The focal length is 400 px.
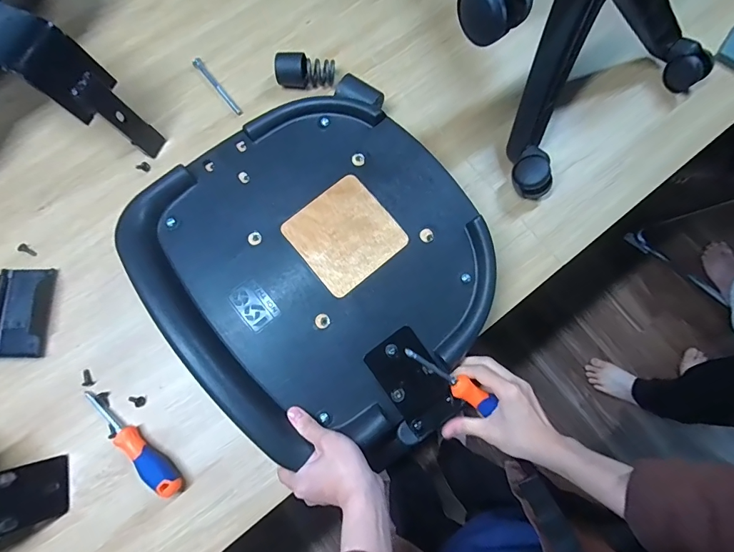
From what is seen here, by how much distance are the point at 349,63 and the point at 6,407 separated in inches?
28.65

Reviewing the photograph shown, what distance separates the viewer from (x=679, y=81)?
655 mm

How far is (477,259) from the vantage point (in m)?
0.52

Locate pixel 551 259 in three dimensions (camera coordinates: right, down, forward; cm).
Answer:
(27.8, -2.4, 60.3)

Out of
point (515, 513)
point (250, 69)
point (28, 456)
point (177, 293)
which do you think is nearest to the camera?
point (515, 513)

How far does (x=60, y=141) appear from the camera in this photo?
650 millimetres

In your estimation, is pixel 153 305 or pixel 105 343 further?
pixel 105 343

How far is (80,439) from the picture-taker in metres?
0.55

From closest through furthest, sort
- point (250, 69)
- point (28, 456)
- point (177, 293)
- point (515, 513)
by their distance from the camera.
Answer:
1. point (515, 513)
2. point (177, 293)
3. point (28, 456)
4. point (250, 69)

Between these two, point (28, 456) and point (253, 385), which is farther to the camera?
point (28, 456)

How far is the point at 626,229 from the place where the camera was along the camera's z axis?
4.673ft

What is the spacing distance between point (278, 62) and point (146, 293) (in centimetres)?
40.0

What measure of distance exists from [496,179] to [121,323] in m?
0.60

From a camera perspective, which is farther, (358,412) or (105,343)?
(105,343)

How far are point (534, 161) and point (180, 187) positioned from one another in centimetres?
50.6

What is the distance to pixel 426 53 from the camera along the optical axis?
666mm

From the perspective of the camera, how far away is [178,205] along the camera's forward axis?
543mm

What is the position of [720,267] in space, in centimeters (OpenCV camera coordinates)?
(125.3, -2.9, 142.2)

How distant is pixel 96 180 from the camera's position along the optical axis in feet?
2.07

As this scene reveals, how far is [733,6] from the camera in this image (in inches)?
30.78

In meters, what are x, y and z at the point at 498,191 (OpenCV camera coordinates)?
(0.204, -0.132, 0.624)

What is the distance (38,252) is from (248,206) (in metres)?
0.34

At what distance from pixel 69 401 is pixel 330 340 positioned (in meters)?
0.38
